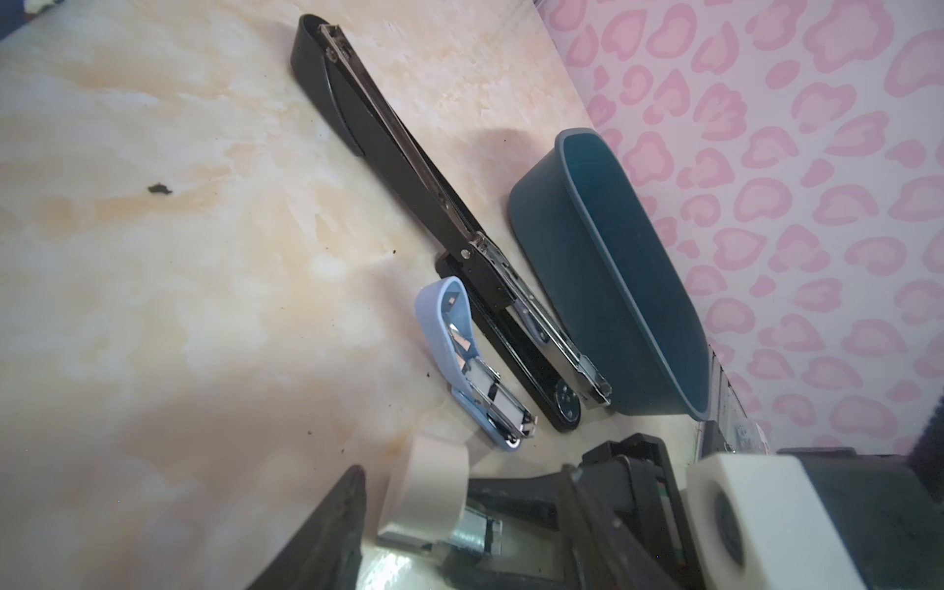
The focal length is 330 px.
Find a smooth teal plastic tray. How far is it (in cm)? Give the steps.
Pixel: (591, 247)
Endpoints: (545, 156), (679, 413)
Apparent span = √((679 - 545)² + (413 - 156)²) = 290 px
Physical span ≈ 21.1 cm
Distance from the camera = focal length · physical span / apparent span = 330 · 21.1 / 290 = 24.0 cm
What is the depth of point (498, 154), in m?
0.321
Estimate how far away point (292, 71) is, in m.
0.184
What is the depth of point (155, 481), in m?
0.100
